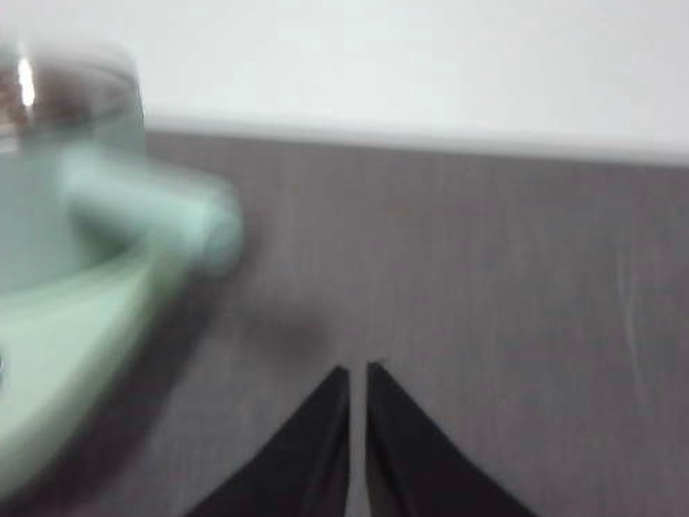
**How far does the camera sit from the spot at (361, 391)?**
Estimated at 13.0 inches.

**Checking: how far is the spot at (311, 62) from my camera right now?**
The camera is 27.5 inches from the spot at (311, 62).

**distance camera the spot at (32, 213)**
Looks like 10.9 inches.

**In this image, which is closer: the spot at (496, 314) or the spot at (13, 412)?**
The spot at (13, 412).

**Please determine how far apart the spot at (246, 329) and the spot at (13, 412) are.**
Straight line: 6.2 inches.

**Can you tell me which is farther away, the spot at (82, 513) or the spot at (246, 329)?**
the spot at (246, 329)

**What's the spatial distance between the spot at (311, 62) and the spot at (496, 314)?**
That's roughly 16.4 inches.

